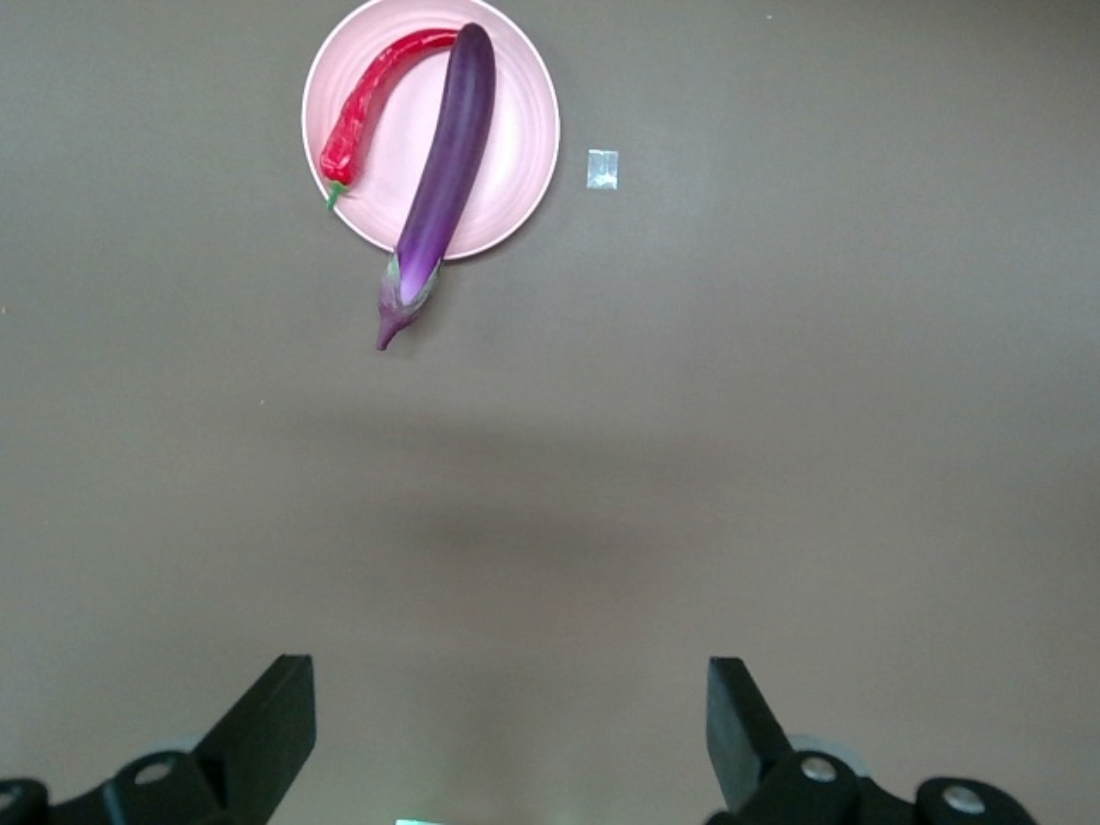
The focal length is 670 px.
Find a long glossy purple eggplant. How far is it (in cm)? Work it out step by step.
Position in the image: (464, 121)
Endpoints: (398, 331), (487, 35)
Span in pixels = √((487 − 398)² + (331 − 35)²) = 309 px
Actual span ≈ 23.0 cm
Depth = focal length × actual span / span in pixels = 670 × 23.0 / 309 = 49.9 cm
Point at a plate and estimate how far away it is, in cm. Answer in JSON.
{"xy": [525, 136], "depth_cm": 53.0}
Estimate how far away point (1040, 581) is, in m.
0.61
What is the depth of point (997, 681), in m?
0.64
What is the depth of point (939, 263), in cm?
55.9
